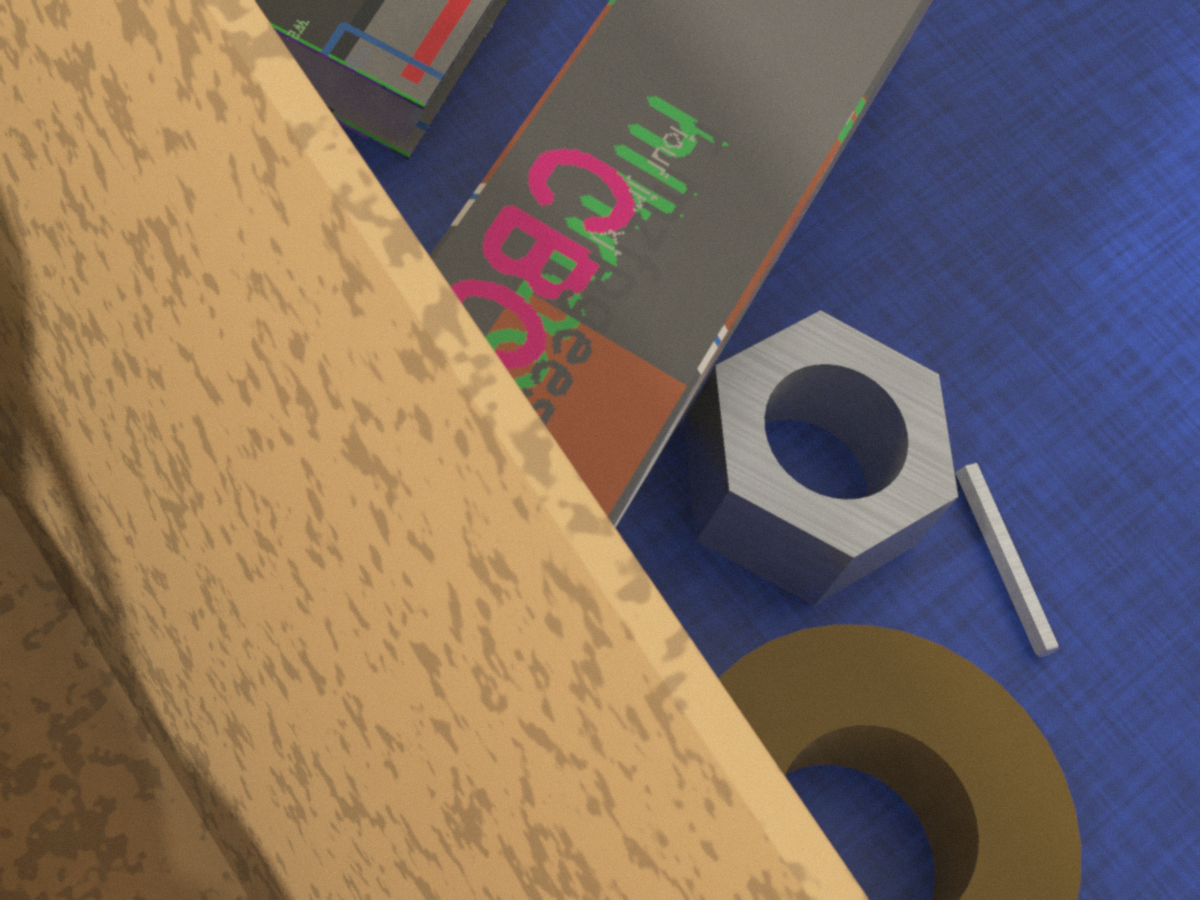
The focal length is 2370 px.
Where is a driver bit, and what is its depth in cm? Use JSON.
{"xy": [1007, 560], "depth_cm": 39.8}
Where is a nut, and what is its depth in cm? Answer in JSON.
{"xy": [843, 403], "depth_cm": 39.7}
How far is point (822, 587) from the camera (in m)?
0.384
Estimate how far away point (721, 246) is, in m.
0.318
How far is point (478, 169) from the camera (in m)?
0.413
